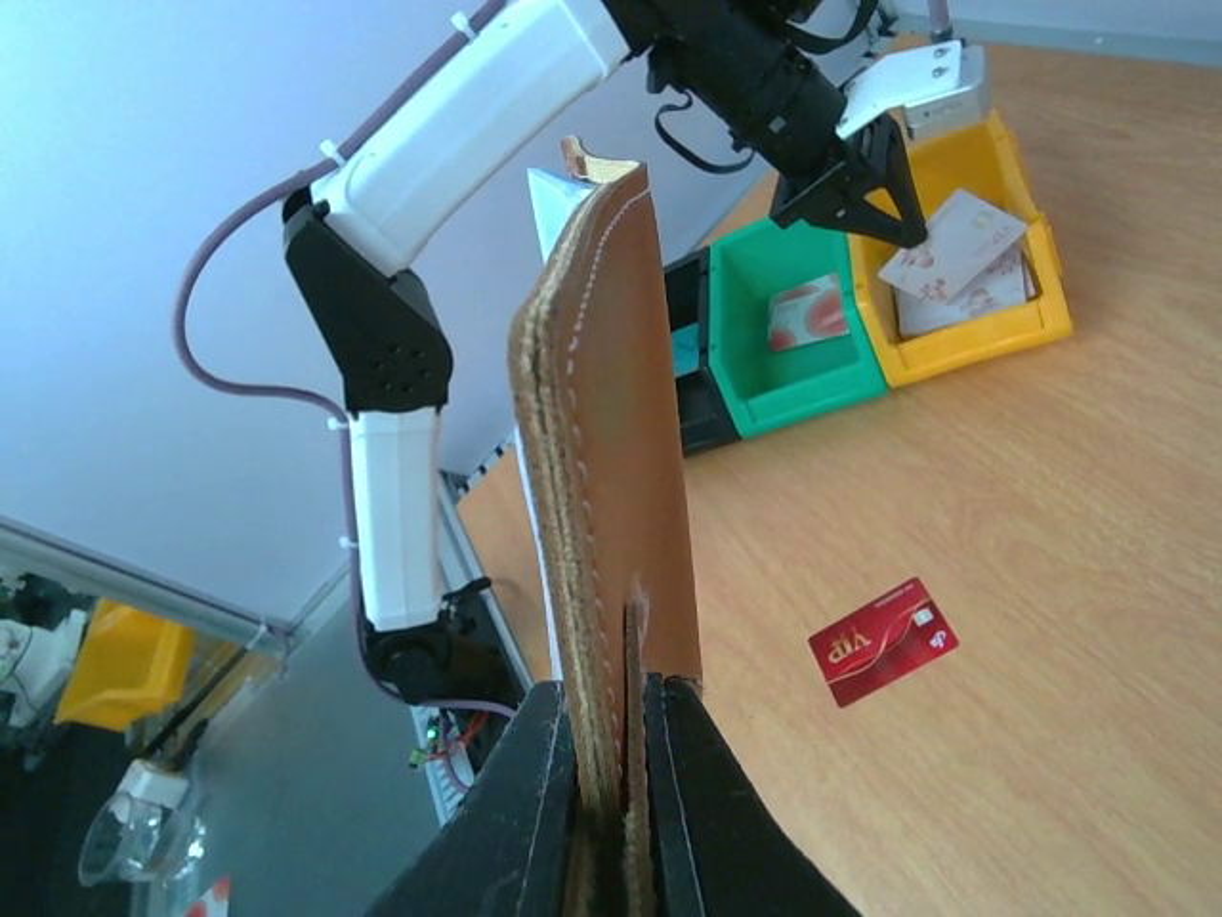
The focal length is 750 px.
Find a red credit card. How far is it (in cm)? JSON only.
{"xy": [892, 635], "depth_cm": 48.1}
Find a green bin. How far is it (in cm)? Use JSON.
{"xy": [770, 390], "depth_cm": 58.2}
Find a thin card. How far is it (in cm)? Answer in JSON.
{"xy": [969, 230], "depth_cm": 51.4}
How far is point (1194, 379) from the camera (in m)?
0.44
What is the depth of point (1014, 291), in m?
0.52
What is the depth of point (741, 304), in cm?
65.7
